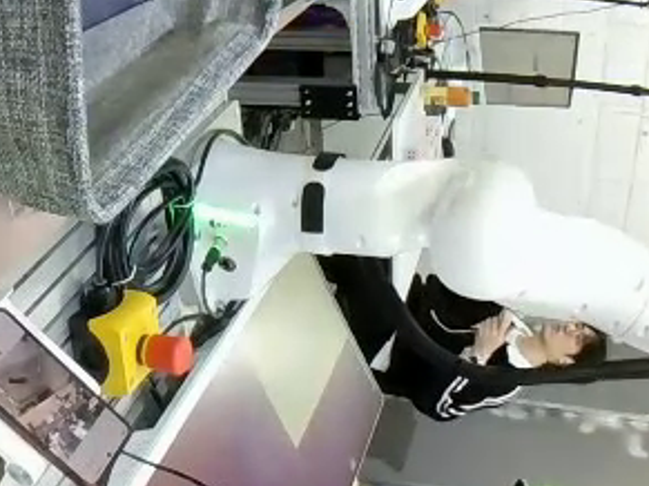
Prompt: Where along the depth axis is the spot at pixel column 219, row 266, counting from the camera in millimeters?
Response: 955 millimeters

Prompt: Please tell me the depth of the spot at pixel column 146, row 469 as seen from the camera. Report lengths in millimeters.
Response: 746 millimeters

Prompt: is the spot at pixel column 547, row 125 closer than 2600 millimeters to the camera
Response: no

